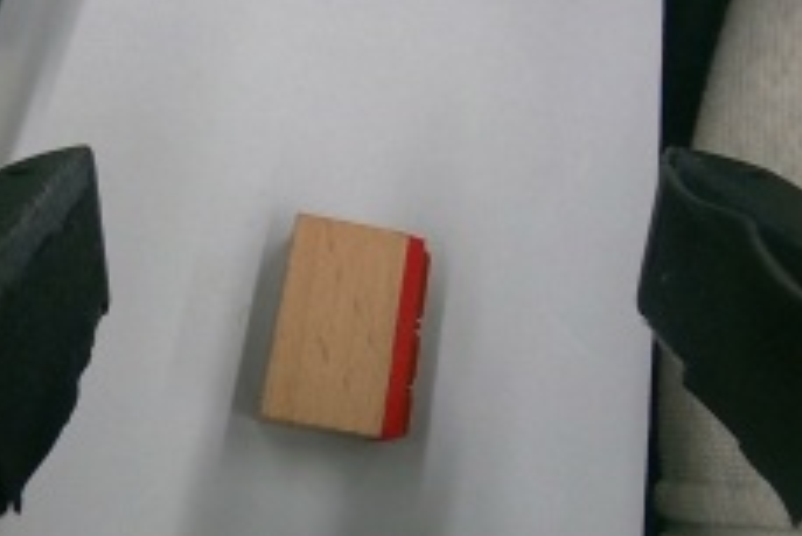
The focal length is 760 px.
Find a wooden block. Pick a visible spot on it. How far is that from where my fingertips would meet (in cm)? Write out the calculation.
Where the fingertips would meet: at (390, 237), depth ≈ 11.2 cm
Wooden block: at (344, 348), depth ≈ 12.8 cm
Ahead = object depth − fingertip depth = 12.8 − 11.2 = 1.6 cm
Right of the fingertips ≈ -0.6 cm
Down from the fingertips ≈ 1.9 cm
Straight-line distance = √(ahead² + right² + down²) = √(1.6² + (-0.6)² + 1.9²) = 2.6 cm
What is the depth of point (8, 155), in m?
0.146
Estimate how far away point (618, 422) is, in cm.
14.5
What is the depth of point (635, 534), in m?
0.139
